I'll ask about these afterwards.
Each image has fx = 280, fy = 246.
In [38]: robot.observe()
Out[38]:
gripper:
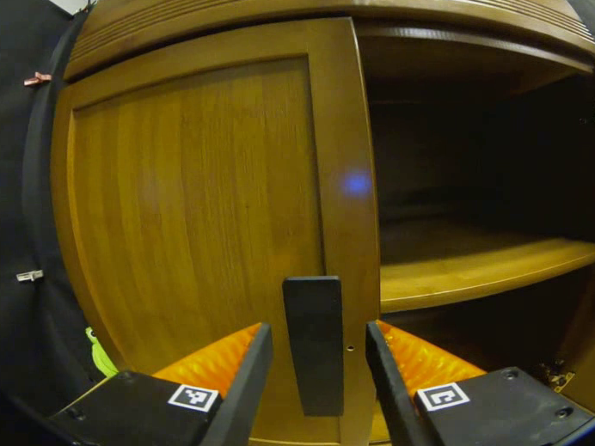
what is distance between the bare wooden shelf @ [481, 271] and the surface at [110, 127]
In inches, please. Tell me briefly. Roughly 13.1 inches in a straight line.
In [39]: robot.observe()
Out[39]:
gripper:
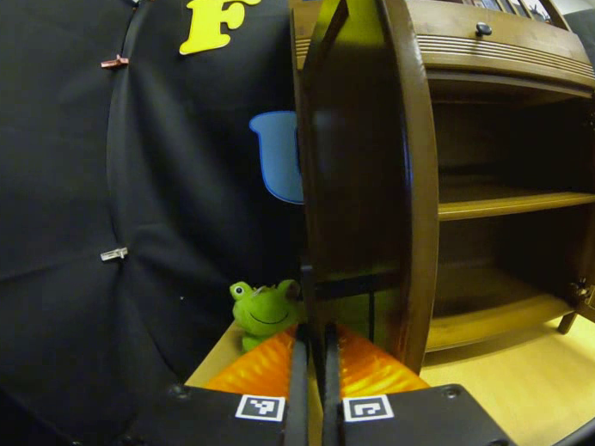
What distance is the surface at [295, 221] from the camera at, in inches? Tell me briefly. 33.3 inches, roughly.
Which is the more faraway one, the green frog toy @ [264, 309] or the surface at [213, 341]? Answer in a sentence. The surface at [213, 341] is further away.
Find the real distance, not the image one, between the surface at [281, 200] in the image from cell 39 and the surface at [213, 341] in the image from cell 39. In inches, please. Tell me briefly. Best guess: 28.4 inches.
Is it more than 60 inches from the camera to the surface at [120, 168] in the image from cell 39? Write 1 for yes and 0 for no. 0
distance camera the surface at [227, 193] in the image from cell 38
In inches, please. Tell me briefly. Maybe 6.9 inches.
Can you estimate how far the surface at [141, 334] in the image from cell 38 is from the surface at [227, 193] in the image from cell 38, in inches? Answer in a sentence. It comes to 7.0 inches.
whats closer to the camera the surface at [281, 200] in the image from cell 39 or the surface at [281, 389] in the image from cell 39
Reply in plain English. The surface at [281, 389] in the image from cell 39, I think.
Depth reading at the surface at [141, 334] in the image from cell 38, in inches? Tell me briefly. 8.2 inches from the camera.
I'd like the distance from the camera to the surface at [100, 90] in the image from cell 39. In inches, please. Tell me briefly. About 24.4 inches.
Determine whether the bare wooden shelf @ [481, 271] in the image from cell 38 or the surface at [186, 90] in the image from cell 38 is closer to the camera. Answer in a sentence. The surface at [186, 90] in the image from cell 38 is in front.
